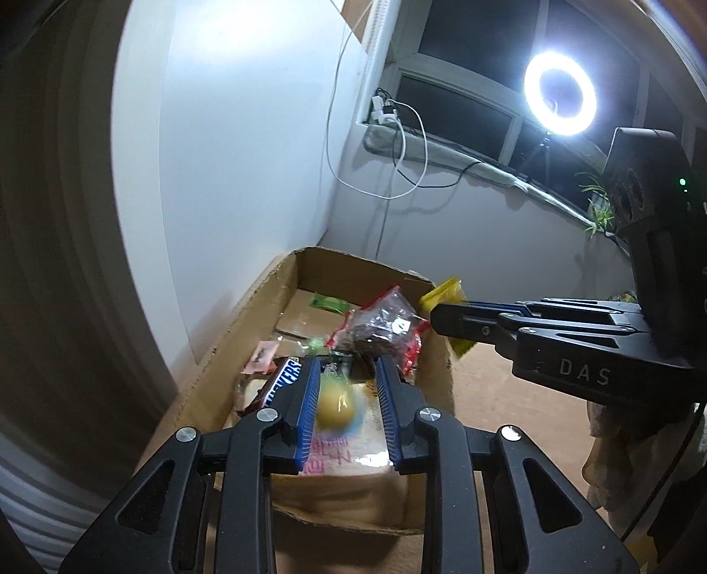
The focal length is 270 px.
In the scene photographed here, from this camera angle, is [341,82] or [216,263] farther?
[341,82]

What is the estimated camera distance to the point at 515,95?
2.987 ft

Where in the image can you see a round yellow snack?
(336,409)

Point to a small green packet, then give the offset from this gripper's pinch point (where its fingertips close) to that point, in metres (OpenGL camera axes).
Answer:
(329, 303), offset (-0.021, 0.025, -0.186)

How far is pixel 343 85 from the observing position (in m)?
0.406

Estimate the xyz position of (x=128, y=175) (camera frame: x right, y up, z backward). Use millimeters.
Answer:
(-108, 58, -91)

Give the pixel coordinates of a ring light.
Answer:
(560, 94)

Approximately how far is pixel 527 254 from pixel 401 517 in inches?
31.59

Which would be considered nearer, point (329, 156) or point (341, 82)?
point (341, 82)

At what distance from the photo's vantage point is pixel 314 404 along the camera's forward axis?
3.80 inches

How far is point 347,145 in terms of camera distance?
0.633 meters

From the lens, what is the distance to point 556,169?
0.587 metres

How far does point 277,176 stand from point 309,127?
4.30 inches

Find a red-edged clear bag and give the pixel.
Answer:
(385,322)

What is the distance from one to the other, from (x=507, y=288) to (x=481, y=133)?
0.915 meters

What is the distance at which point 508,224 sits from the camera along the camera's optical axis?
665 millimetres

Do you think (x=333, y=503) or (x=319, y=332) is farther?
(x=319, y=332)

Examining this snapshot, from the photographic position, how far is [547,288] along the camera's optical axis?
74.1cm

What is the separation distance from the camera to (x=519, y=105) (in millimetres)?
937

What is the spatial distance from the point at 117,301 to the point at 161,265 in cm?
4.3

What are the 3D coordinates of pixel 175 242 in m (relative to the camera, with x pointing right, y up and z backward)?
(-0.121, 0.036, -0.160)

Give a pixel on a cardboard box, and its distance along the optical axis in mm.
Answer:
[283,283], 280 mm
